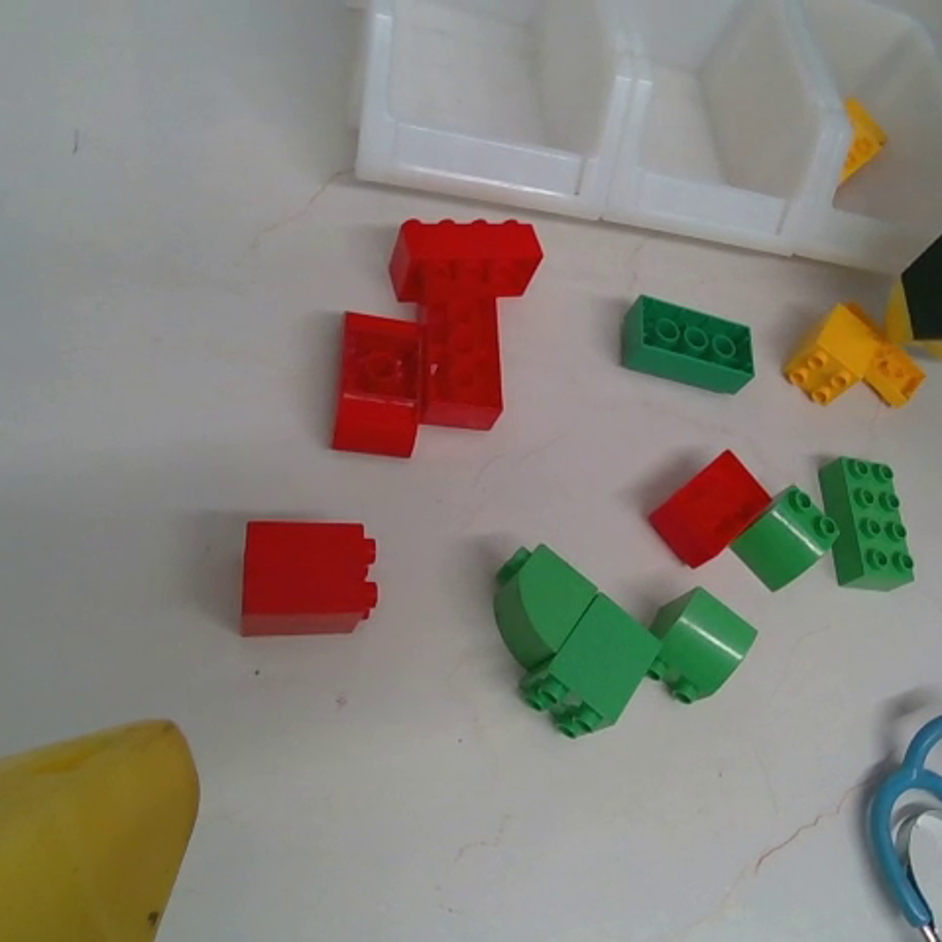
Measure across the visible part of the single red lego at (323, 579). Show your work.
True span ≈ 4.0 cm
Edge pixels: (242, 579), (370, 579)
Span in pixels = 370 - 242 = 128 px
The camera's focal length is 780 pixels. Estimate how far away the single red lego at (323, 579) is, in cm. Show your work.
Distance = focal length · true span / span in pixels = 780 · 4.0 / 128 = 24.4 cm
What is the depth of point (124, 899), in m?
0.082
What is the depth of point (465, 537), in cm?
31.5
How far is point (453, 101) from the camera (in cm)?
41.7
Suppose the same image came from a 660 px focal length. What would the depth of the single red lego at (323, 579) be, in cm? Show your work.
Distance = focal length · true span / span in pixels = 660 · 4.0 / 128 = 20.6 cm
